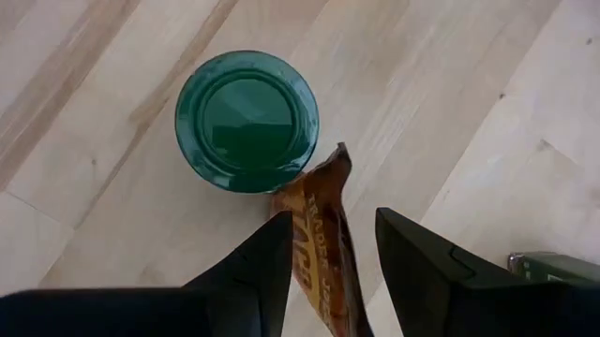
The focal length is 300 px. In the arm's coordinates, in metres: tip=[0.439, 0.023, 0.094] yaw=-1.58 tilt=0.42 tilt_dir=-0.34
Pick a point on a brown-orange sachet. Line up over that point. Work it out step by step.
Brown-orange sachet: at (317, 252)
Spot straight below the gripper: (330, 221)
Offset right in the image ≈ -0.004 m
Offset up in the image ≈ -0.012 m
Image right, in the arm's axes = (cos(yaw), sin(yaw)) = (cos(-1.58), sin(-1.58)) = (-0.009, -1.000)
Image up, in the arm's axes = (-sin(yaw), cos(yaw)) = (1.000, -0.009)
Move = offset right × image right + offset up × image up = -0.004 × (-0.009, -1.000) + (-0.012) × (1.000, -0.009) = (-0.012, 0.004) m
New position = tip + move = (0.439, 0.023) + (-0.012, 0.004) = (0.427, 0.027) m
Length of the move = √((-0.012)² + 0.004²) = 0.013 m
Lined up before the move (within 0.02 m)? 0.013 < 0.02, so yes
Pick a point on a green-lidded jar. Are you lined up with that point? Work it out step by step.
Green-lidded jar: at (246, 119)
Spot straight below the gripper: (330, 221)
Offset right in the image ≈ -0.029 m
Offset up in the image ≈ 0.033 m
Image right, in the arm's axes = (cos(yaw), sin(yaw)) = (cos(-1.58), sin(-1.58)) = (-0.009, -1.000)
Image up, in the arm's axes = (-sin(yaw), cos(yaw)) = (1.000, -0.009)
Move = offset right × image right + offset up × image up = -0.029 × (-0.009, -1.000) + 0.033 × (1.000, -0.009) = (0.033, 0.029) m
New position = tip + move = (0.439, 0.023) + (0.033, 0.029) = (0.472, 0.052) m
Length of the move = √(0.033² + 0.029²) = 0.044 m
Lined up (within 0.02 m)? 0.044 ≥ 0.02, so no
